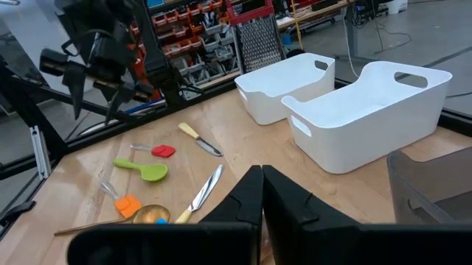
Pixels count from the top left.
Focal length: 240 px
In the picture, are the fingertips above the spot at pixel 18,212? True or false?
True
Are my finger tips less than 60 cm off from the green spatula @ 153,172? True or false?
True
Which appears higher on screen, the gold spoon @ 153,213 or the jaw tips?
The jaw tips
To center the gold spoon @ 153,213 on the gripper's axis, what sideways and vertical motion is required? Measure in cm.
13.6 left, 17.9 down
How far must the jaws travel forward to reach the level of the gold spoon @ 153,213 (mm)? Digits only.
195
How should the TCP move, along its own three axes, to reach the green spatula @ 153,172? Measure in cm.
16.8 left, 16.8 down, 29.6 forward
